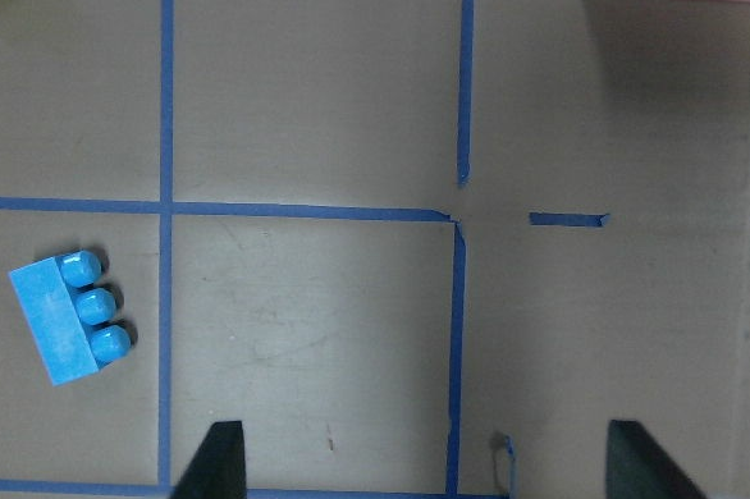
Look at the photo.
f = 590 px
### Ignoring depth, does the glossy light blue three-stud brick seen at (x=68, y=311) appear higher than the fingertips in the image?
yes

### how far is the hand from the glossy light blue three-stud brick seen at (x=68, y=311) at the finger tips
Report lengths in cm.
roughly 39.2cm

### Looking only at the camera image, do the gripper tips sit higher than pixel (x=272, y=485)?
yes

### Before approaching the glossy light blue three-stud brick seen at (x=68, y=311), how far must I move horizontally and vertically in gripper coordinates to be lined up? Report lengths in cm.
left 25.7cm / down 4.9cm

